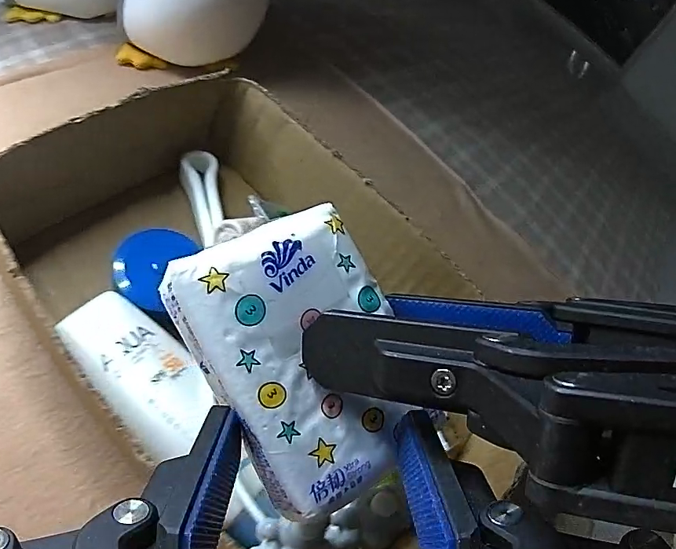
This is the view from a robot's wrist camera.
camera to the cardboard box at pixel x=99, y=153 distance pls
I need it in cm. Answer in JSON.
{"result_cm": 22.9}
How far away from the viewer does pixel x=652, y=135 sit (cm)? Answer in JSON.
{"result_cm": 98.1}
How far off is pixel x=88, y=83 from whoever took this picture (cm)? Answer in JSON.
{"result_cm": 31.0}
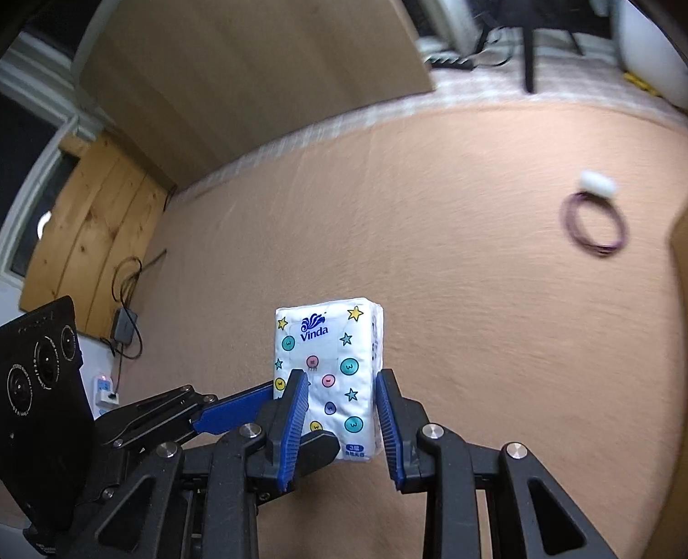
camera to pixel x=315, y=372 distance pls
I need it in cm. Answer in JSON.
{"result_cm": 12.0}
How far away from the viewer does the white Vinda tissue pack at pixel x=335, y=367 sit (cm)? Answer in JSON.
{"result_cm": 11.7}
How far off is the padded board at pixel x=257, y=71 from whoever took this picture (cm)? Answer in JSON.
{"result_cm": 29.2}
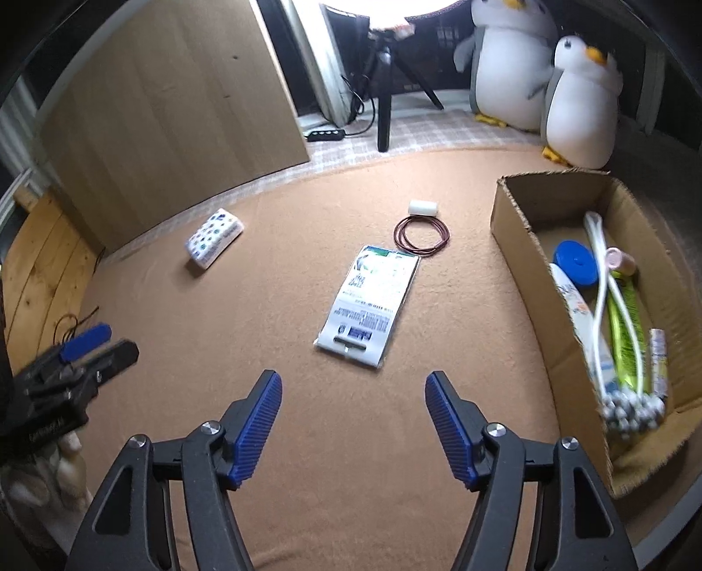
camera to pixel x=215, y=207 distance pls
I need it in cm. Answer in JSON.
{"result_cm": 38.8}
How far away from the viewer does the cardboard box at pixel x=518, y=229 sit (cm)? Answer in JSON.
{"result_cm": 17.5}
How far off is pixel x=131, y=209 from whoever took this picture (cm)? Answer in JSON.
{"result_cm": 39.0}
